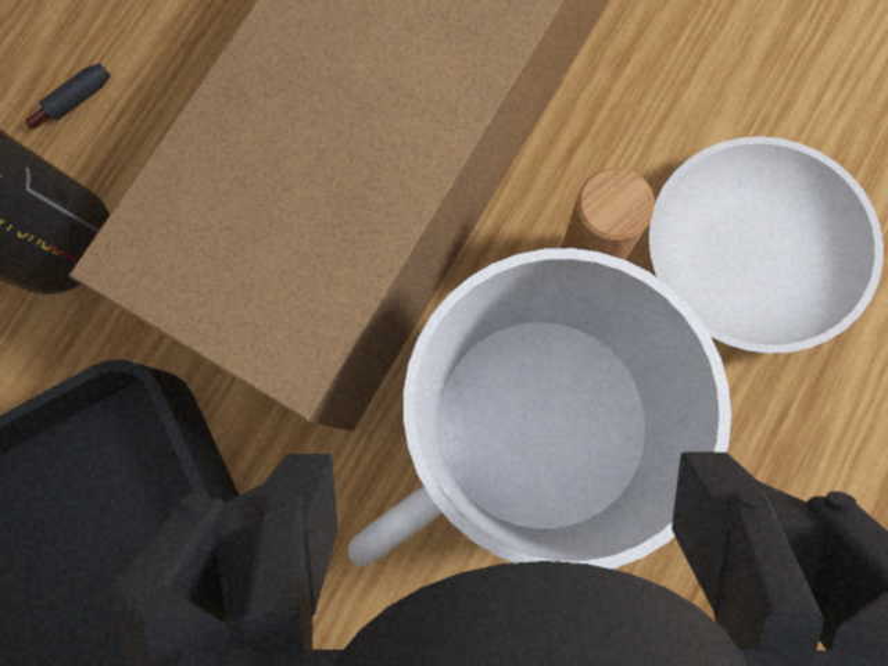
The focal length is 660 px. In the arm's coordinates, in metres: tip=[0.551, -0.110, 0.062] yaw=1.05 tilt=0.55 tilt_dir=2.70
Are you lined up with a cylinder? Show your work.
Cylinder: pixel (609, 212)
Going straight down, the gripper lands at: (498, 478)
Gap right in the image ≈ 0.038 m
Gap up in the image ≈ 0.086 m
Image right, in the arm's axes = (cos(yaw), sin(yaw)) = (cos(1.05), sin(1.05)) = (0.498, 0.867)
Image up, in the arm's axes = (-sin(yaw), cos(yaw)) = (-0.867, 0.498)
Move = gap right × image right + gap up × image up = 0.038 × (0.498, 0.867) + 0.086 × (-0.867, 0.498) = (-0.056, 0.076) m
Target = tip + move = (0.551, -0.110) + (-0.056, 0.076) = (0.495, -0.034) m
Length of the move = √((-0.056)² + 0.076²) = 0.094 m
Lined up (within 0.02 m)? 0.094 ≥ 0.02, so no
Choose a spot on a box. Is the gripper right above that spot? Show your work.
Box: pixel (330, 185)
Going straight down, the gripper lands at: (498, 478)
Gap right in the image ≈ -0.054 m
Gap up in the image ≈ 0.099 m
Image right, in the arm's axes = (cos(yaw), sin(yaw)) = (cos(1.05), sin(1.05)) = (0.498, 0.867)
Image up, in the arm's axes = (-sin(yaw), cos(yaw)) = (-0.867, 0.498)
Move = gap right × image right + gap up × image up = -0.054 × (0.498, 0.867) + 0.099 × (-0.867, 0.498) = (-0.113, 0.002) m
Target = tip + move = (0.551, -0.110) + (-0.113, 0.002) = (0.438, -0.108) m
Length of the move = √((-0.113)² + 0.002²) = 0.113 m
Lined up (within 0.02 m)? 0.113 ≥ 0.02, so no
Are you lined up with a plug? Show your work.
Plug: pixel (70, 95)
Going straight down, the gripper lands at: (498, 478)
Gap right in the image ≈ -0.196 m
Gap up in the image ≈ 0.176 m
Image right, in the arm's axes = (cos(yaw), sin(yaw)) = (cos(1.05), sin(1.05)) = (0.498, 0.867)
Image up, in the arm's axes = (-sin(yaw), cos(yaw)) = (-0.867, 0.498)
Move = gap right × image right + gap up × image up = -0.196 × (0.498, 0.867) + 0.176 × (-0.867, 0.498) = (-0.250, -0.082) m
Target = tip + move = (0.551, -0.110) + (-0.250, -0.082) = (0.301, -0.192) m
Length of the move = √((-0.250)² + (-0.082)²) = 0.263 m
Lined up (within 0.02 m)? 0.263 ≥ 0.02, so no
